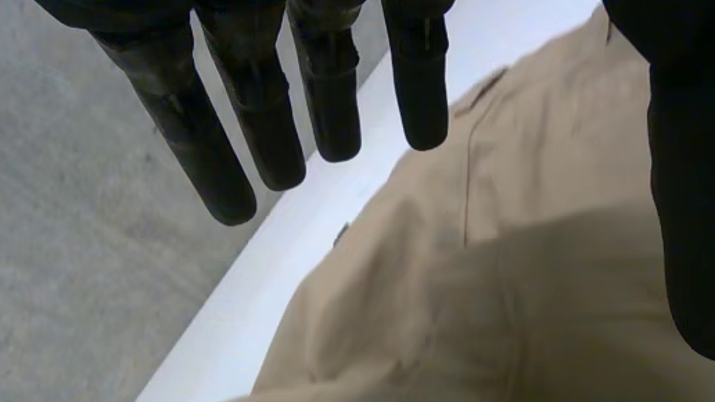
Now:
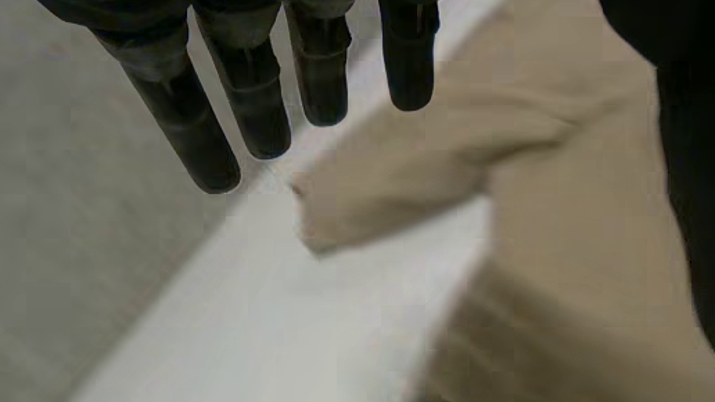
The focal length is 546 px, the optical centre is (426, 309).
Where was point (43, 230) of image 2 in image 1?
out of view
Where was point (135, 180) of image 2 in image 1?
[20, 377]
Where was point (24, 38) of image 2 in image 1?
out of view
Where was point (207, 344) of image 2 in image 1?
out of view
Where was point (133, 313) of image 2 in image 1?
out of view
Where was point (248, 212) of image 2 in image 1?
[160, 392]
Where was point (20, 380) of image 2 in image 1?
out of view
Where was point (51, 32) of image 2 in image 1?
out of view
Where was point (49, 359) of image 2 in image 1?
out of view
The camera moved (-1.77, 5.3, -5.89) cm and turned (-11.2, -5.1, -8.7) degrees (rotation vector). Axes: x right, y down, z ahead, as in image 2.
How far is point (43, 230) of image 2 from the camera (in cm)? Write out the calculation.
In image 1: out of view, so can't triangulate
Depth ≈ 62.6 cm
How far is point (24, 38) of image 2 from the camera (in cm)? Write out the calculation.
In image 1: out of view, so can't triangulate
Depth ≈ 57.1 cm
